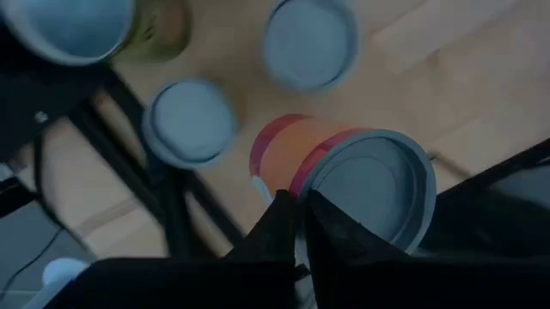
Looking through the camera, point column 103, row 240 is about 12.8 inches away.
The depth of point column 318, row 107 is 10.0 inches.
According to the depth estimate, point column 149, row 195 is 11.3 inches from the camera.
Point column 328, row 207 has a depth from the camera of 3.5 inches.
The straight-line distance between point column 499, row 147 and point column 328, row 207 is 12.9 inches.
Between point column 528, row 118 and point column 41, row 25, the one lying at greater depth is point column 528, row 118.
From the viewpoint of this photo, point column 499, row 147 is 12.3 inches away.
